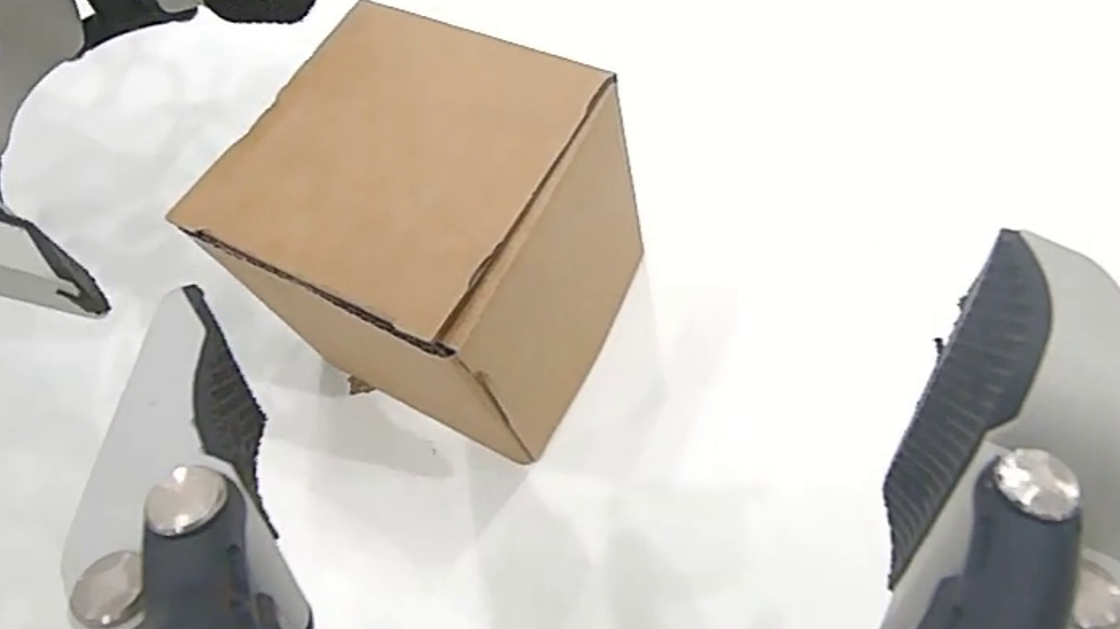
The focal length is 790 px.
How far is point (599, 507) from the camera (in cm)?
21.9
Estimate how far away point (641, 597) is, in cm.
20.6
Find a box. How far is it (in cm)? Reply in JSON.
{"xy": [430, 201], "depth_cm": 17.6}
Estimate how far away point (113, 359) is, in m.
0.27
